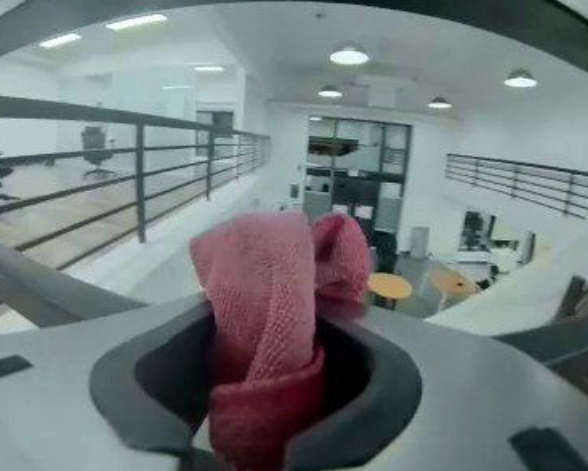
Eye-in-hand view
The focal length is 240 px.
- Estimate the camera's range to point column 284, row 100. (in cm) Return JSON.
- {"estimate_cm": 693.1}
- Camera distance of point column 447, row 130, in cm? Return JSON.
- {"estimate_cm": 722.4}
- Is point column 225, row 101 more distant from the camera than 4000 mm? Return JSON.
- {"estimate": true}
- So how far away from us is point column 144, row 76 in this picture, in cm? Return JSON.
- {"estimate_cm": 405.9}
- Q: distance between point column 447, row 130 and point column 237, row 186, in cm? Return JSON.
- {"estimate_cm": 760.8}
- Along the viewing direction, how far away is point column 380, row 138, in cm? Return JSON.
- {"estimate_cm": 782.9}
